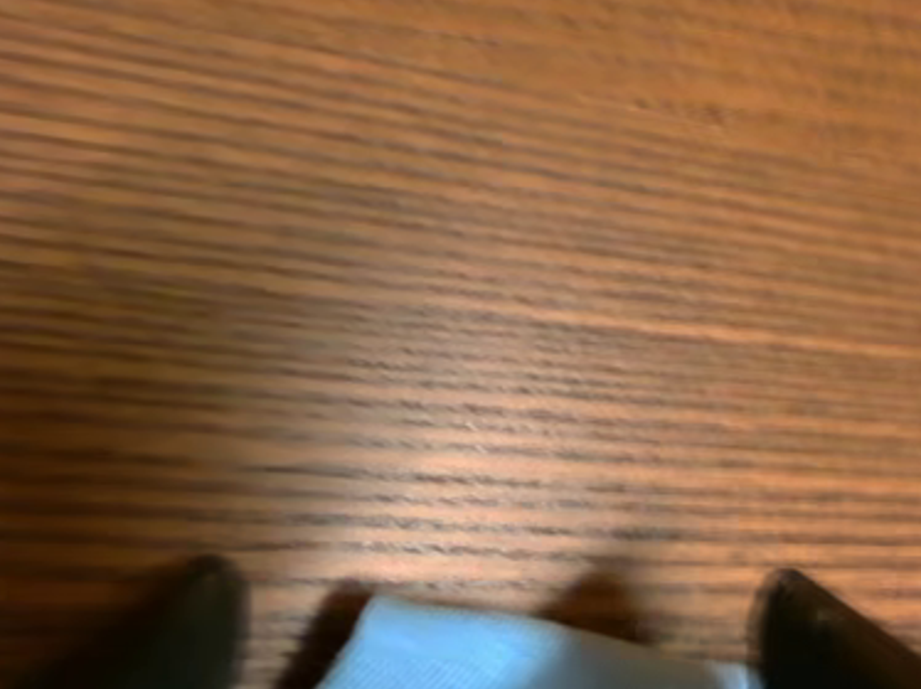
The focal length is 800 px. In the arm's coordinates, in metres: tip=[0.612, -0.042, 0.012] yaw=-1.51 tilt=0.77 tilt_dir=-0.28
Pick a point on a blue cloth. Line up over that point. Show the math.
Blue cloth: pixel (456, 682)
Going straight down, the gripper lands at: (460, 590)
Error right in the picture ≈ -0.002 m
Error up in the picture ≈ -0.012 m
Picture right, in the arm's axes = (cos(yaw), sin(yaw)) = (cos(-1.51), sin(-1.51)) = (0.061, -0.998)
Picture up, in the arm's axes = (-sin(yaw), cos(yaw)) = (0.998, 0.061)
Move = error right × picture right + error up × picture up = -0.002 × (0.061, -0.998) + (-0.012) × (0.998, 0.061) = (-0.012, 0.001) m
Target = tip + move = (0.612, -0.042) + (-0.012, 0.001) = (0.600, -0.041) m
Length of the move = √((-0.012)² + 0.001²) = 0.012 m
Lined up before the move (within 0.02 m)? 0.012 < 0.02, so yes
